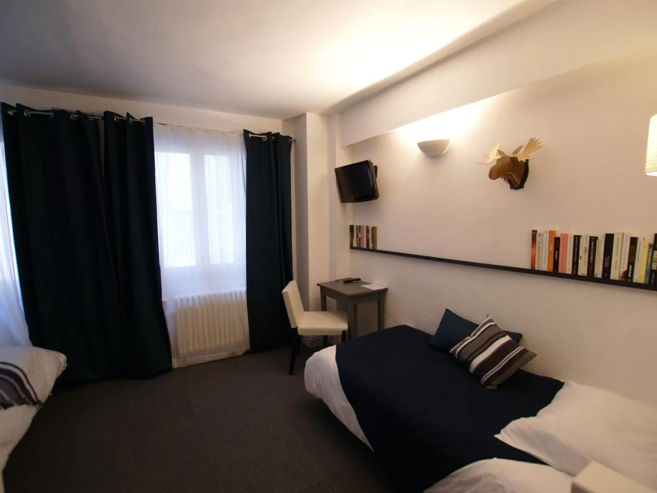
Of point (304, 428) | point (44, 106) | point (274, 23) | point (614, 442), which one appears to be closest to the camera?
point (614, 442)

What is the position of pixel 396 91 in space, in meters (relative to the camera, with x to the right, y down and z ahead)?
(0.58, -1.32, 2.62)

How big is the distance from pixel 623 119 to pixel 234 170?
9.94 feet

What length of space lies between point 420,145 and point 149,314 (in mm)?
2830

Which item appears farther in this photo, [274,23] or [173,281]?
[173,281]

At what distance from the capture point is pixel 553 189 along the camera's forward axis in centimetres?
183

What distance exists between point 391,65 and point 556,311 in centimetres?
199

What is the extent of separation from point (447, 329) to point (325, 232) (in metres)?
1.81

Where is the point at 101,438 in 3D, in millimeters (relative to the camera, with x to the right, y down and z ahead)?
(-1529, 1294, 2126)

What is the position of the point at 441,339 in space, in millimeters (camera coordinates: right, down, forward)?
(822, 677, 2245)

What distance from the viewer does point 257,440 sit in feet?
6.83

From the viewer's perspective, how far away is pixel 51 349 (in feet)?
8.61

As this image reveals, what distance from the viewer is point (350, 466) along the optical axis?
185 centimetres

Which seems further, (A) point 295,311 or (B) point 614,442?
(A) point 295,311

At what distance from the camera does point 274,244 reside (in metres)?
3.47

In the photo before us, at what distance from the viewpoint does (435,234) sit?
8.45ft

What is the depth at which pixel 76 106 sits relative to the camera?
107 inches

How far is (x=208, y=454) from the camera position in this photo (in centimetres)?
197

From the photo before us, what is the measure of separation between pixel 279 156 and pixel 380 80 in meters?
1.38

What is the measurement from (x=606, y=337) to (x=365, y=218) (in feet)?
7.19

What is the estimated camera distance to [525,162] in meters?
1.93

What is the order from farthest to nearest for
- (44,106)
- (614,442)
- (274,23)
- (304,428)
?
(44,106) > (304,428) > (274,23) > (614,442)

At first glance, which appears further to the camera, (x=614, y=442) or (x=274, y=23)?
(x=274, y=23)
